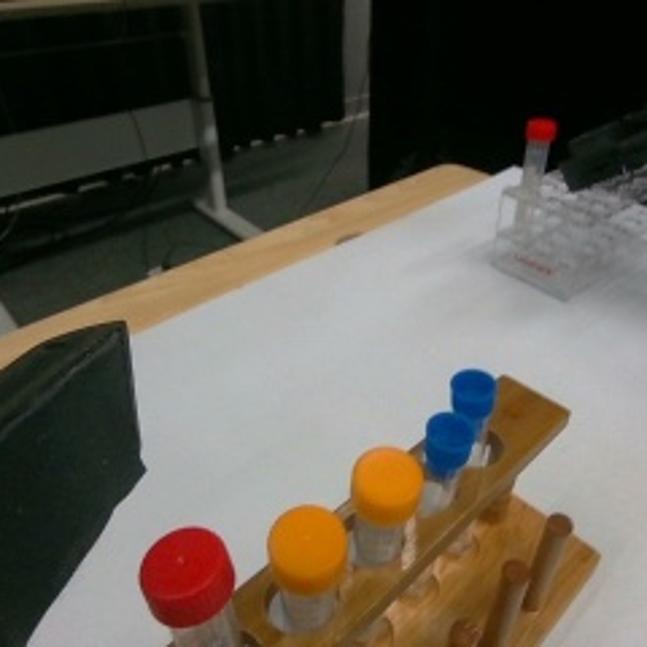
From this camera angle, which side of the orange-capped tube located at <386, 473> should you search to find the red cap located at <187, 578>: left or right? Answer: left
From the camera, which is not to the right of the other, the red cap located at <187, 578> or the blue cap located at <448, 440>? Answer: the red cap
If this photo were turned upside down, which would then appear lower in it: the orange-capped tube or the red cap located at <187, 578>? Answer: the orange-capped tube
